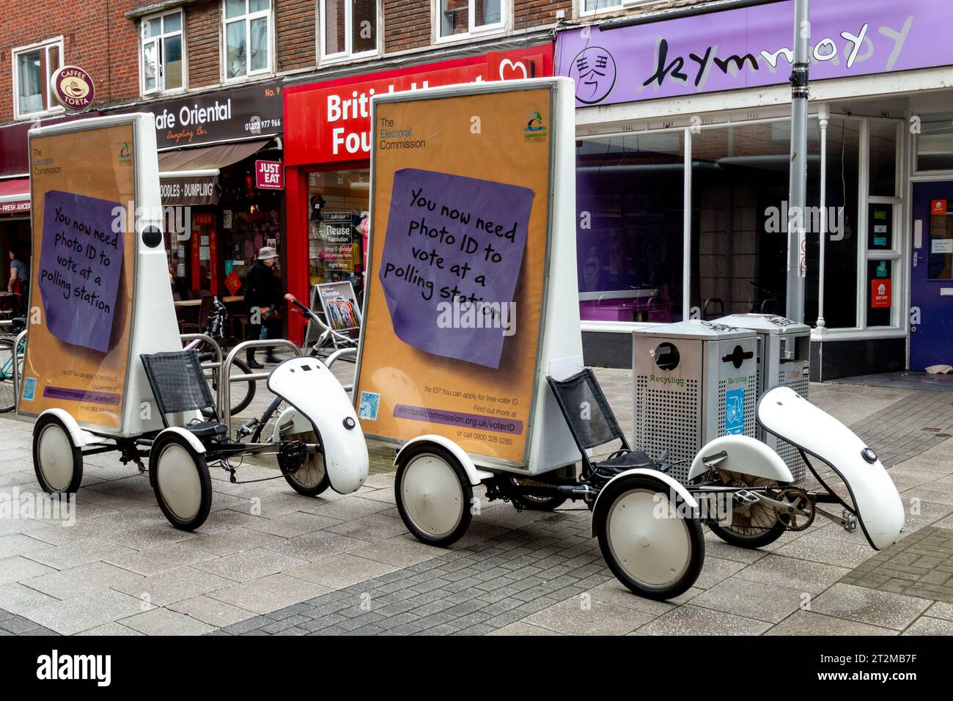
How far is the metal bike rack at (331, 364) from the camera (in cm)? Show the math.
Endpoints: (347, 348), (347, 392)
True size ≈ 36.5 cm
Size in the image = 392 - 348 = 44 px
Focal length ≈ 970 px
Depth = focal length × true size / size in the image = 970 × 36.5 / 44 = 804.7 cm
